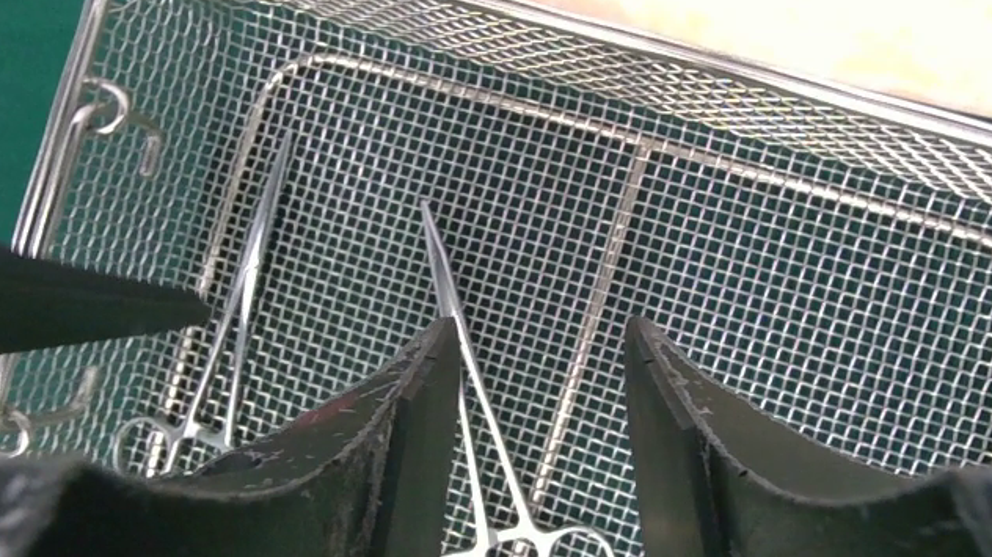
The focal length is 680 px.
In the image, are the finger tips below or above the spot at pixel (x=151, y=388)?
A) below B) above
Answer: B) above
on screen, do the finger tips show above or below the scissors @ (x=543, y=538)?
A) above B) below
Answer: A) above
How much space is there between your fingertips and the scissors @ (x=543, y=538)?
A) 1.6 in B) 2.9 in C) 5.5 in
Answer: C) 5.5 in
